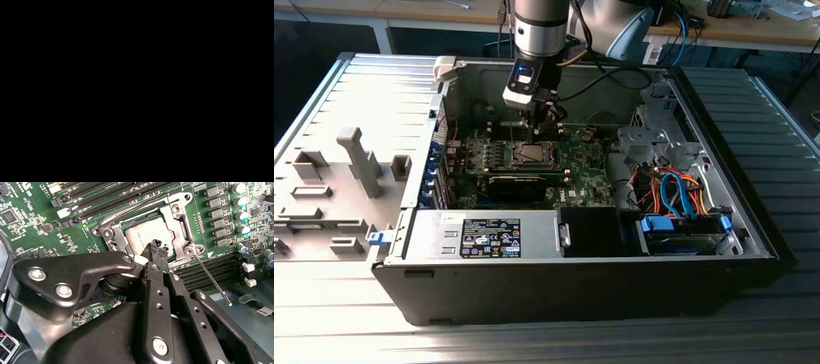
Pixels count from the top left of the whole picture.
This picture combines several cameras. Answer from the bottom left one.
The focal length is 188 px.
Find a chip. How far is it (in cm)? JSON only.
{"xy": [146, 234], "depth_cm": 18.3}
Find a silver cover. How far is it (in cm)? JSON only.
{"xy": [181, 228], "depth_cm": 18.1}
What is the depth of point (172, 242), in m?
0.186
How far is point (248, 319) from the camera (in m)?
0.185
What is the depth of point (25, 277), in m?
0.069
